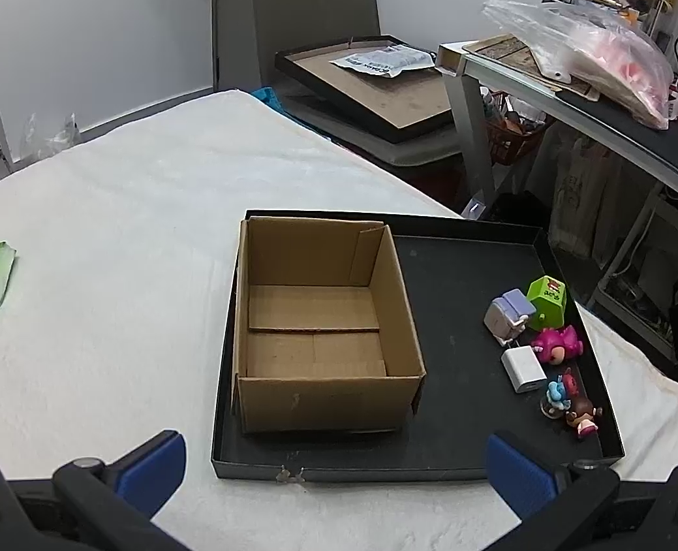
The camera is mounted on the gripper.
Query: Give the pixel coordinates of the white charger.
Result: 524,369
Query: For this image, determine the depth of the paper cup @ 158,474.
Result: I can't see the paper cup here.
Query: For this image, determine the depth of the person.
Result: The camera can't see the person from here.
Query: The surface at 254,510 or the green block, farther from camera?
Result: Looks like the green block.
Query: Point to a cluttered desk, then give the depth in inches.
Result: 669,133, 21 inches
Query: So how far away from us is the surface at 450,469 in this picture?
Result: Roughly 16 inches from the viewpoint.
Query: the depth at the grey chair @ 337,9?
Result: 43 inches or so.
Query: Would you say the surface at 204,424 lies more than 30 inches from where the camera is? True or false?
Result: False.
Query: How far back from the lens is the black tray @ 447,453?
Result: 17 inches.
